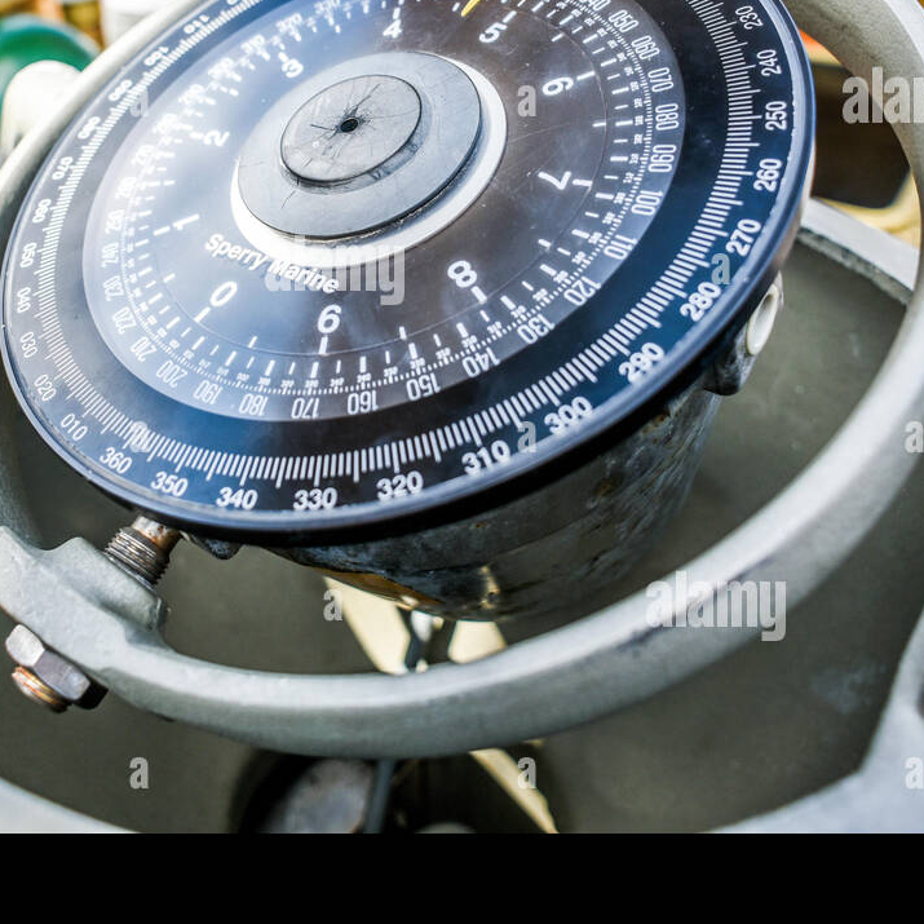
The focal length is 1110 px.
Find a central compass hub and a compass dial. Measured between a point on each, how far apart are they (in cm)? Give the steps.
Central compass hub: at (361, 146), depth: about 31.9 cm
Compass dial: at (406, 220), depth: about 31.1 cm
Gap in the image plane: about 2.5 cm
Depth gap = 31.9 - 31.1 = 0.8 cm
Distance = sqrt(gap in the image plane^2 + depth gap^2) = sqrt(2.5^2 + 0.8^2) = 2.6 cm
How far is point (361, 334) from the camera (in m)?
0.30
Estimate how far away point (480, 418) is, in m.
0.28
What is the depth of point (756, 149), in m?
0.28
